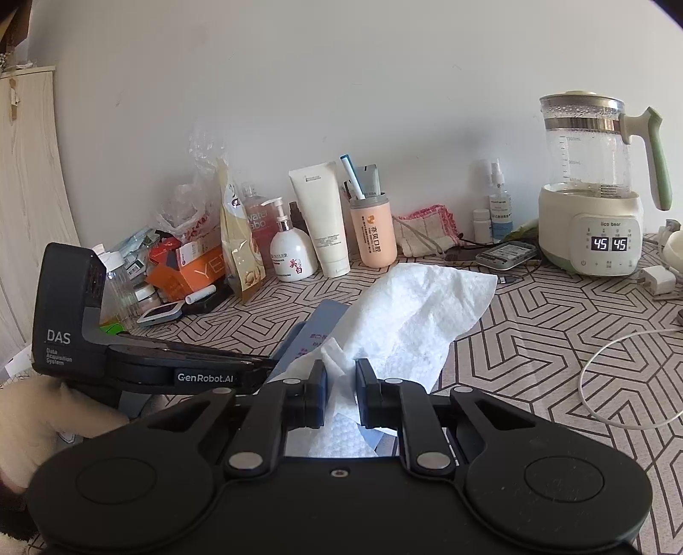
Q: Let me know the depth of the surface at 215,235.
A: roughly 23.1 inches
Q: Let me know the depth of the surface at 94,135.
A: roughly 27.5 inches
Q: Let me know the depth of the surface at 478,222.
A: roughly 20.1 inches
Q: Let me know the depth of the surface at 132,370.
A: roughly 5.5 inches
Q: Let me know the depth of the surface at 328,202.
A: roughly 18.8 inches
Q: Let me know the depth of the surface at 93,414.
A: roughly 5.6 inches
